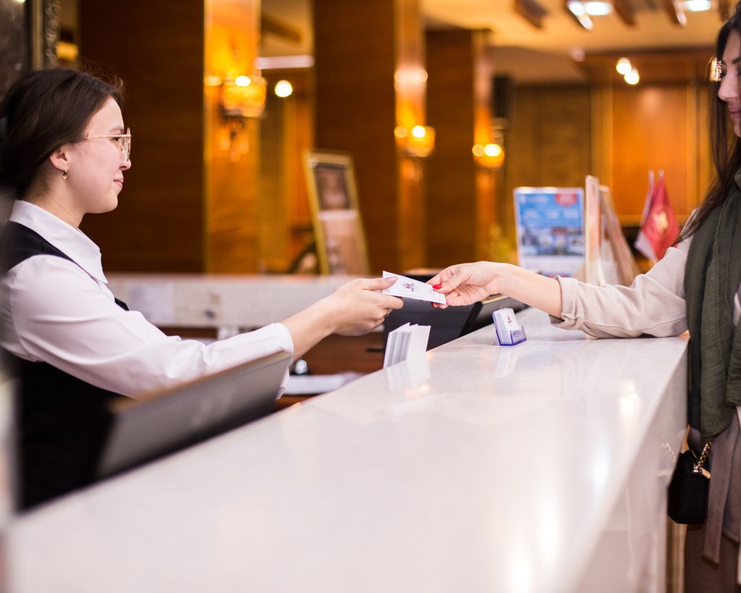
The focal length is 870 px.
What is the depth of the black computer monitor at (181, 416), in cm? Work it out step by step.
Edge pixels: (103, 446), (288, 374)
Physical span: about 22.3 cm
Span in the image = sqrt((288 - 103)^2 + (446 - 374)^2) = 199 px
Distance from the camera = focal length * physical span / span in the image = 870 * 22.3 / 199 = 97.5 cm
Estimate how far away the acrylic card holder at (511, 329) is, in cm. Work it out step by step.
Edge pixels: (504, 308), (514, 346)
Physical span: about 8.3 cm
Span in the image = sqrt((514 - 504)^2 + (346 - 308)^2) = 39 px
Distance from the camera = focal length * physical span / span in the image = 870 * 8.3 / 39 = 185.2 cm
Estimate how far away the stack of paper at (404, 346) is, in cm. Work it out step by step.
Edge pixels: (385, 346), (427, 346)
Physical span: about 7.9 cm
Span in the image = 427 - 385 = 42 px
Distance from the camera = focal length * physical span / span in the image = 870 * 7.9 / 42 = 163.6 cm
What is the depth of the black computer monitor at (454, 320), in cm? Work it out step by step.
Edge pixels: (388, 314), (519, 310)
Physical span: about 34.3 cm
Span in the image = sqrt((519 - 388)^2 + (314 - 310)^2) = 131 px
Distance from the camera = focal length * physical span / span in the image = 870 * 34.3 / 131 = 227.8 cm
